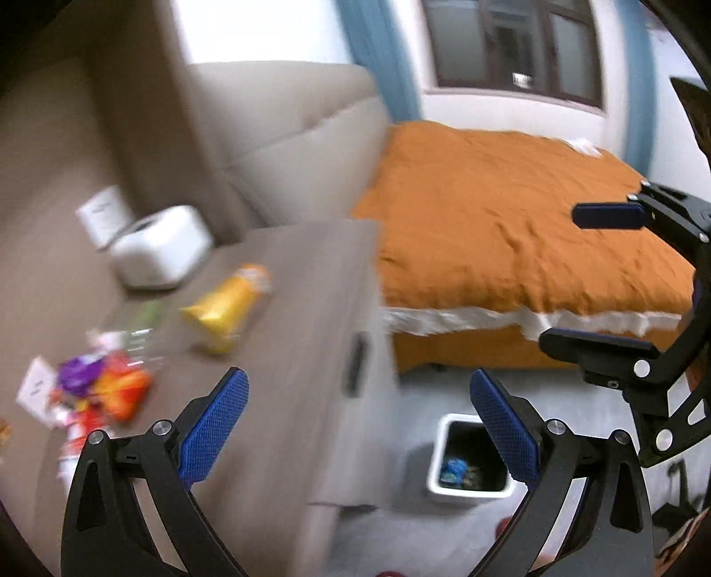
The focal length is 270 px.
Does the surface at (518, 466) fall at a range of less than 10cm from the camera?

yes

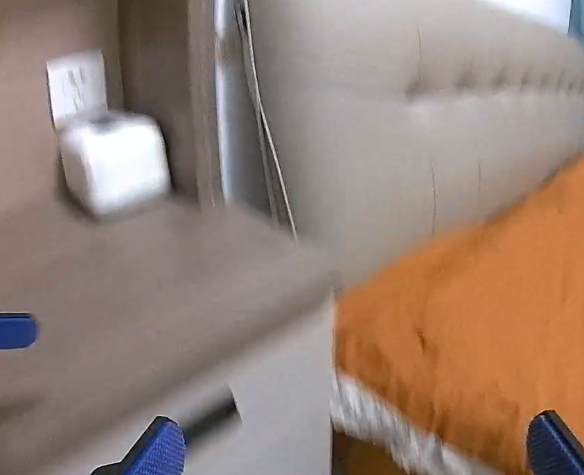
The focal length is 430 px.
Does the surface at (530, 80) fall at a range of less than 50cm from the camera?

no

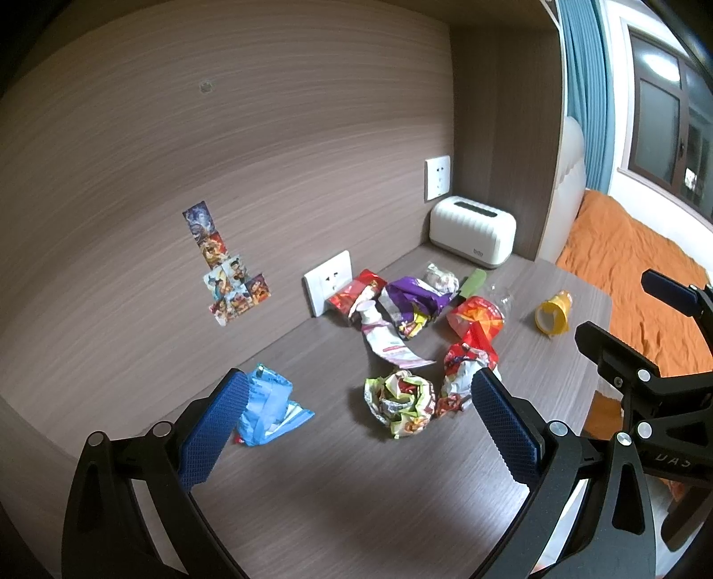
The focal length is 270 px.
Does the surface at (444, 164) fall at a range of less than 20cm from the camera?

no

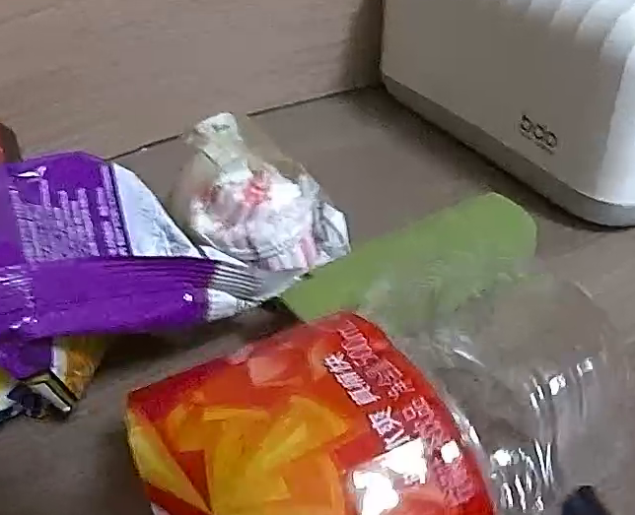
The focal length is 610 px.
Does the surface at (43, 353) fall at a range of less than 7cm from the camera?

no

